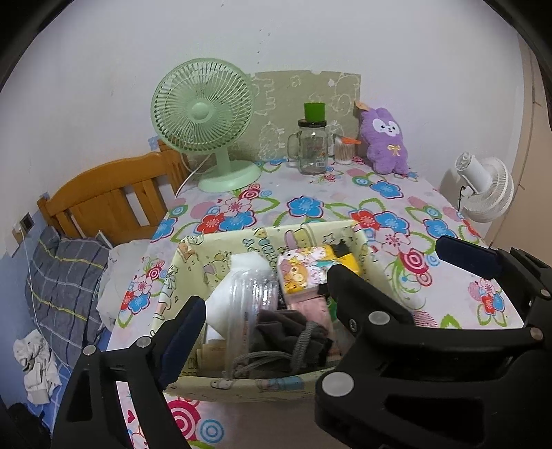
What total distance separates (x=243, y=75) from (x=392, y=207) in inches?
16.09

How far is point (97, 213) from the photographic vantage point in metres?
0.656

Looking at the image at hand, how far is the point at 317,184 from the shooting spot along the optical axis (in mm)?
492

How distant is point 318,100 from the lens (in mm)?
522

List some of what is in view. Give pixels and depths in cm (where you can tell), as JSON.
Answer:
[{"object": "wooden slatted headboard", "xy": [104, 197], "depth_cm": 61.5}, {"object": "grey plaid pillow", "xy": [59, 276]}]

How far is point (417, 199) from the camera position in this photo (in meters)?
0.424

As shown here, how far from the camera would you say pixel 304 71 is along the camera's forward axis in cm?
45.9

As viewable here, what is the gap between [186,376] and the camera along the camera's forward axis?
113mm

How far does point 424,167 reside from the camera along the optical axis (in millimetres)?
663

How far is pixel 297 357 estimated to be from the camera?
0.416 feet

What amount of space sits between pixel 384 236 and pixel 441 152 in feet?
2.135

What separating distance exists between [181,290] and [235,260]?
6.2cm

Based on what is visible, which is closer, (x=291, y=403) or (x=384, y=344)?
(x=384, y=344)

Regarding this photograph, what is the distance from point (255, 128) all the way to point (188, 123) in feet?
0.905

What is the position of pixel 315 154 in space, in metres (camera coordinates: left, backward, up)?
(-0.093, -0.494, 0.217)

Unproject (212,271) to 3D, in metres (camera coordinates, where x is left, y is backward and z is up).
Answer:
(0.078, -0.242, -0.036)

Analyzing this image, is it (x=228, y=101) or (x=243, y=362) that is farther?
(x=228, y=101)

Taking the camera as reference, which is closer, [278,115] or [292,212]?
[292,212]
